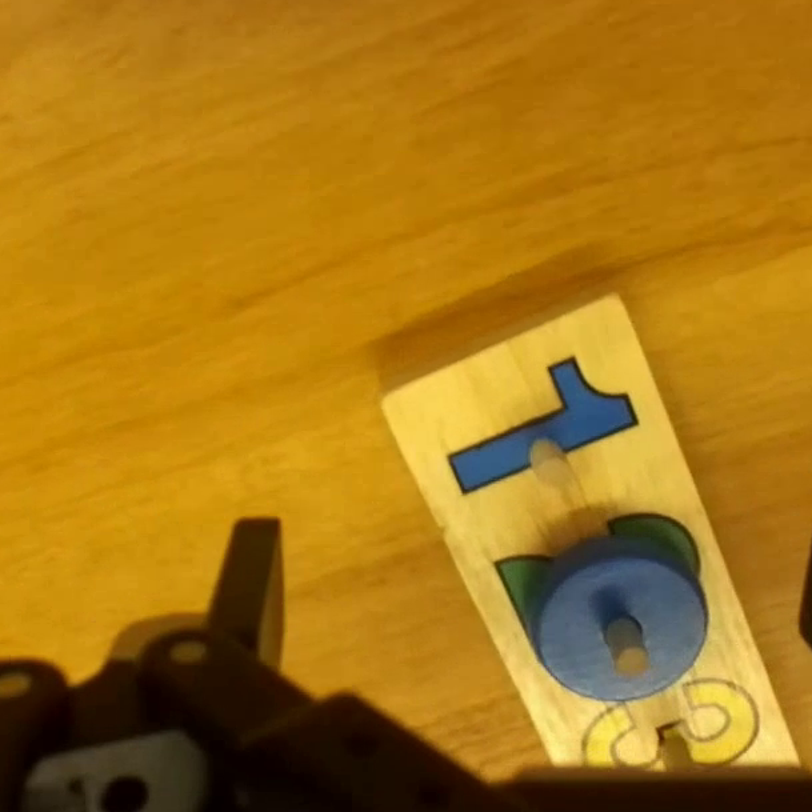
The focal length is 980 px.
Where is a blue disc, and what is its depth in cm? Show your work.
Location: (614, 579)
Edge pixels: (544, 583), (695, 658)
Size in the image = √((695 − 544)² + (658 − 583)²) = 169 px
Actual size ≈ 3.7 cm
Distance from the camera = focal length × actual size / size in the image = 980 × 3.7 / 169 = 21.5 cm
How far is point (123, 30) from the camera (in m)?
0.191
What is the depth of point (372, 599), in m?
0.234
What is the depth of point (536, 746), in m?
0.246
